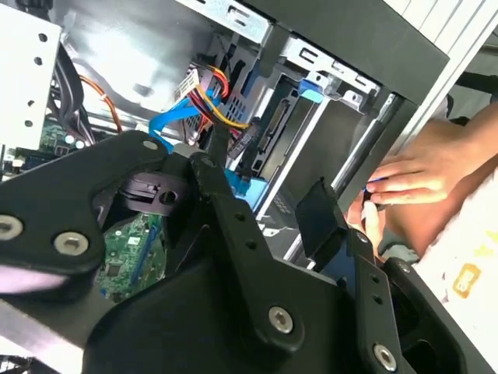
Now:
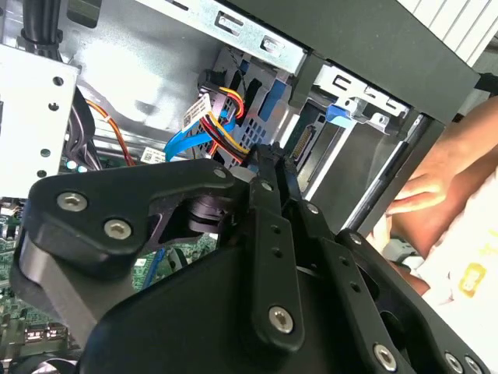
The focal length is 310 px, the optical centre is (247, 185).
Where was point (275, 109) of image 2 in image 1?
[254, 86]
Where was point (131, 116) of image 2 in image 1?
[128, 97]
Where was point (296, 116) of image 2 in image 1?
[271, 90]
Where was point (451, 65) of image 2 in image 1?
[418, 45]
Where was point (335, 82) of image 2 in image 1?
[302, 54]
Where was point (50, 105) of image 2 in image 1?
[35, 59]
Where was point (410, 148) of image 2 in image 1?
[383, 127]
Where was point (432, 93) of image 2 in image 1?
[401, 72]
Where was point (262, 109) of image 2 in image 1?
[245, 87]
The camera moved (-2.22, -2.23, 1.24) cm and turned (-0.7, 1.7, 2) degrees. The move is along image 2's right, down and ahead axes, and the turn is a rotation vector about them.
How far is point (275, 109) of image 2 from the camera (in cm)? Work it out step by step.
Same point in image 1: (254, 86)
Lens distortion: small
Without the rotation = (254, 86) rotated by (0.7, -1.7, -2) degrees = (241, 82)
Parallax in x = 241 - 275 = -34 px
Pixels from centre = 241 - 247 = -6 px
Depth = (focal length * move right - pixels from centre * move ahead) / parallax = (310 * (-2.22) - (-6) * 1.24) / (-34) = (-688.2 - (-7.44)) / (-34) = -680.76 / (-34) = 20.0 cm
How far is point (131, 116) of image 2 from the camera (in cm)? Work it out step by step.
Same point in image 1: (128, 97)
Lens distortion: small
Without the rotation = (128, 97) rotated by (0.7, -1.7, -2) degrees = (114, 96)
Parallax in y = 96 - 116 = -20 px
Pixels from centre = 96 - 185 = -89 px
Depth = (focal length * move down - pixels from centre * move ahead) / parallax = (310 * (-2.23) - (-89) * 1.24) / (-20) = (-691.3 - (-110.36)) / (-20) = -580.94 / (-20) = 29.0 cm
